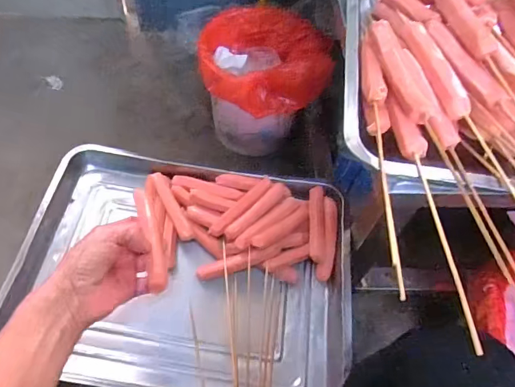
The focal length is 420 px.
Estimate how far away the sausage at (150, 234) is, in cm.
44.1
